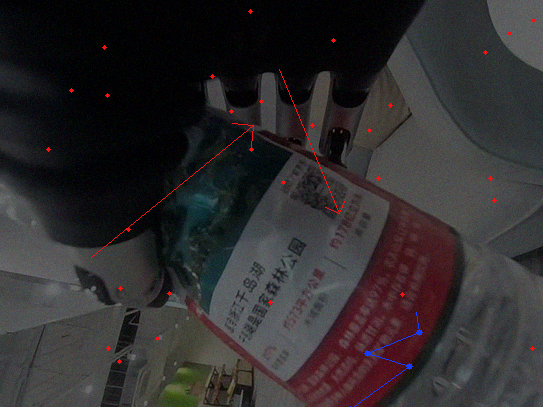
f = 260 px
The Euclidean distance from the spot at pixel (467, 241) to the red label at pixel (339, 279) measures 1.8 inches.
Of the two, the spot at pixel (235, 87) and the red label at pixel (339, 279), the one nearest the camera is the red label at pixel (339, 279).
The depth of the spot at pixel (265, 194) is 2.8 inches.
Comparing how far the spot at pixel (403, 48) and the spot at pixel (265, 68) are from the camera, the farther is the spot at pixel (403, 48).
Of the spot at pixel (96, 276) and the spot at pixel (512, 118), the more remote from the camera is the spot at pixel (512, 118).
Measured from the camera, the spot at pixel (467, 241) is 3.0 inches away.
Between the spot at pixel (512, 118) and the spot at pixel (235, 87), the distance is 19.5 inches.
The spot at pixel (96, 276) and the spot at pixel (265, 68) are 2.8 inches apart.
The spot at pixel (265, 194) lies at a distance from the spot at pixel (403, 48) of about 21.3 inches.
